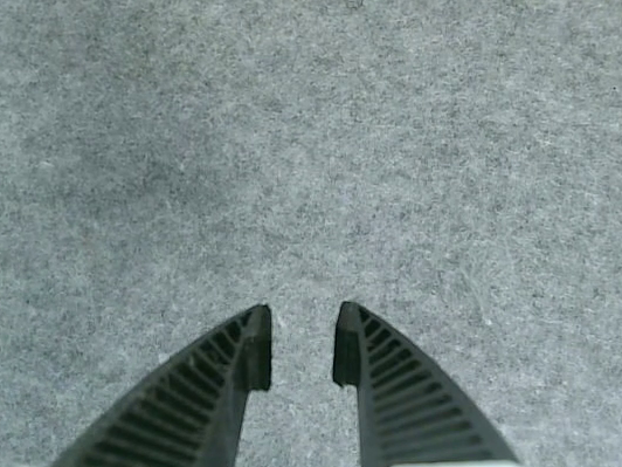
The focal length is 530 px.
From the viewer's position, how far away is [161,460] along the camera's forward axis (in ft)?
0.268

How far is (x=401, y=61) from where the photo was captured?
261 millimetres

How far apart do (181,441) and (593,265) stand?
0.696ft

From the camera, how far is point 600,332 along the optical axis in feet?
0.754

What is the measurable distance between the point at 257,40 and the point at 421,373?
21.5 centimetres

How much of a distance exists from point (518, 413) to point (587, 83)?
0.160m

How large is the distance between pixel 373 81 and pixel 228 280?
0.120m

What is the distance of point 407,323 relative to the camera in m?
0.235

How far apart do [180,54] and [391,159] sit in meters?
0.119

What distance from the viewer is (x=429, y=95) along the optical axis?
25.7 centimetres

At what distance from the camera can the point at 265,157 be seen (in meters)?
0.255

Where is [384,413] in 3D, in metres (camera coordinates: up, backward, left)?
(-0.031, -0.091, -0.013)

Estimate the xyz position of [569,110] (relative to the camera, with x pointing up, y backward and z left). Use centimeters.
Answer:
(6.0, -25.0, -12.6)

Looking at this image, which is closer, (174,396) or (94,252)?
(174,396)

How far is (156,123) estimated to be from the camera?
262mm

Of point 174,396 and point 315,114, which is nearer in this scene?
point 174,396

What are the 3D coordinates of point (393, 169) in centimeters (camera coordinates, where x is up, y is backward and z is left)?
(3.1, -25.0, -4.0)

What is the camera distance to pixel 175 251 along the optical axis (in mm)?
248

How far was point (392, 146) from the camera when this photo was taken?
9.94 inches

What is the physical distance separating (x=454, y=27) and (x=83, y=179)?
0.197 meters

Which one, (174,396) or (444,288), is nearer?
(174,396)
